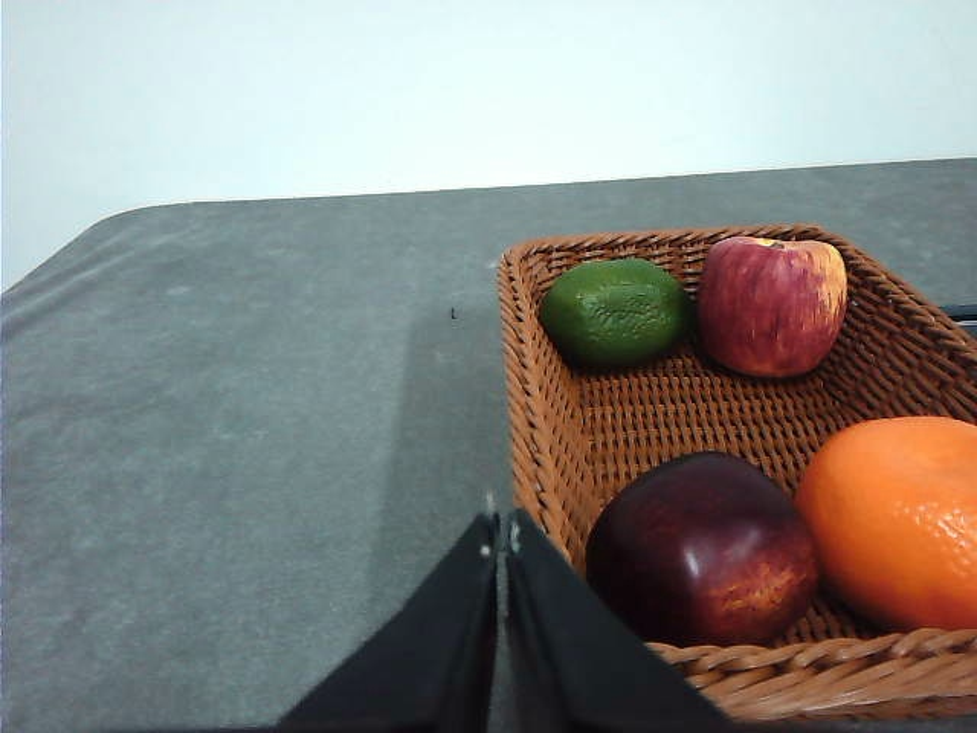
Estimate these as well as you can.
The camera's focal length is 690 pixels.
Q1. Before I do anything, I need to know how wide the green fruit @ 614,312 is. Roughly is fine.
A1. 3 in

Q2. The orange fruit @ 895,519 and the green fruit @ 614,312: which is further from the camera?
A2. The green fruit

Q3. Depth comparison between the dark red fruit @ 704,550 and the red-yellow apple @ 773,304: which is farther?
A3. The red-yellow apple

